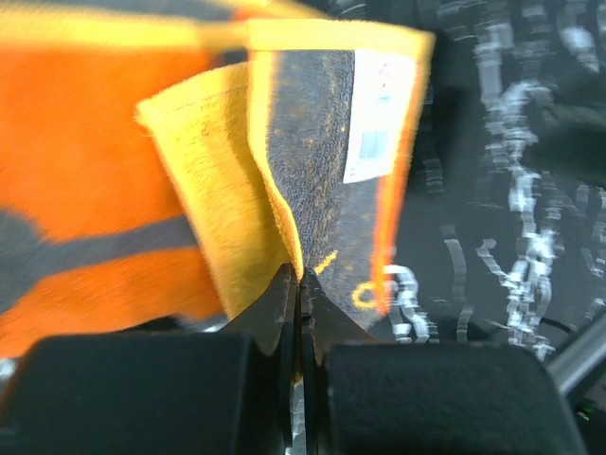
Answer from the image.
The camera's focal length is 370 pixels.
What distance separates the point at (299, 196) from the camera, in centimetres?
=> 13.6 cm
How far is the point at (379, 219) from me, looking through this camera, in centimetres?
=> 16.5 cm
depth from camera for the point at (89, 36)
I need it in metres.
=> 0.118 m
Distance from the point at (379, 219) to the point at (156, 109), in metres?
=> 0.099 m
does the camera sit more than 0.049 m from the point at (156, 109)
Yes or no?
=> yes
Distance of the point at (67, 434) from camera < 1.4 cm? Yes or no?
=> no
